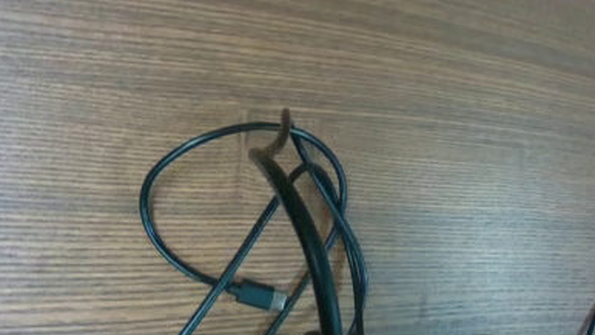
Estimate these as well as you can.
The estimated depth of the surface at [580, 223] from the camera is 30cm.
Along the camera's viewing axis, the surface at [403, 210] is 26cm out.
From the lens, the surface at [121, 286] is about 21cm away.
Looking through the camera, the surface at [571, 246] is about 30cm away.
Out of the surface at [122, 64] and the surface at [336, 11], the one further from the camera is the surface at [336, 11].
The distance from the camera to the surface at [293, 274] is 24cm.
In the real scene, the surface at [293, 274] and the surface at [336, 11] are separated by 13cm, point to point.
